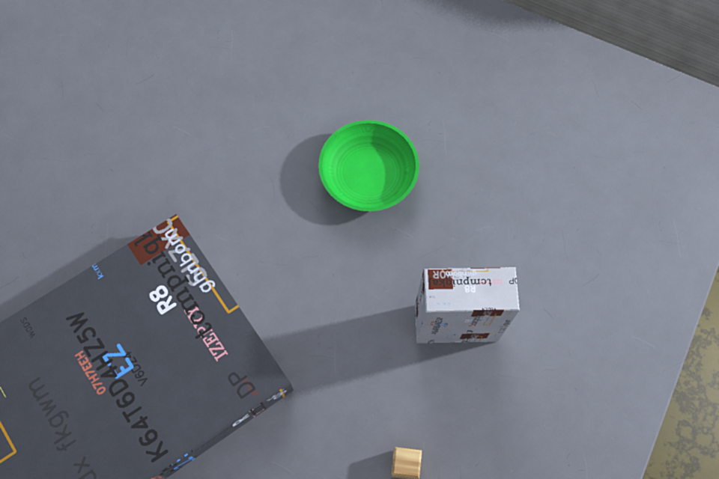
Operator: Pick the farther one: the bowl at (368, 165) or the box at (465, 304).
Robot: bowl
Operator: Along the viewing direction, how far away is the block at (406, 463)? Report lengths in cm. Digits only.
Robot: 61.7
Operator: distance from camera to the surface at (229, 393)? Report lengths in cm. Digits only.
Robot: 62.6
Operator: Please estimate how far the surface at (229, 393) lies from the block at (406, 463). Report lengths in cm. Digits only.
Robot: 14.3
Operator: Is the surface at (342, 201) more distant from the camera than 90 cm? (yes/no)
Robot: no
